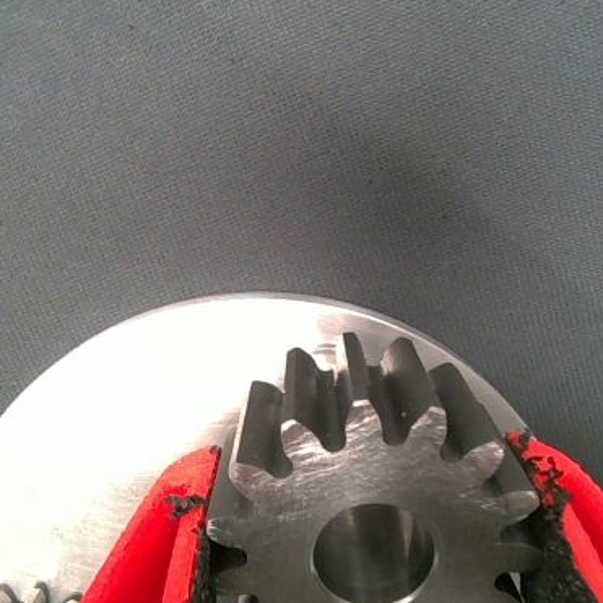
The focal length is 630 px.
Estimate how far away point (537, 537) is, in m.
0.077
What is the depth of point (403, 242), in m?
0.127
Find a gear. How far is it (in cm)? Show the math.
Position in the image: (381, 481)
Endpoints: (228, 465), (533, 566)
Size in the image = √((533 - 228)² + (566 - 465)²) = 321 px
Physical size ≈ 4.0 cm
Depth = focal length × physical size / size in the image = 630 × 4.0 / 321 = 7.9 cm
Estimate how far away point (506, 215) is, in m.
0.127
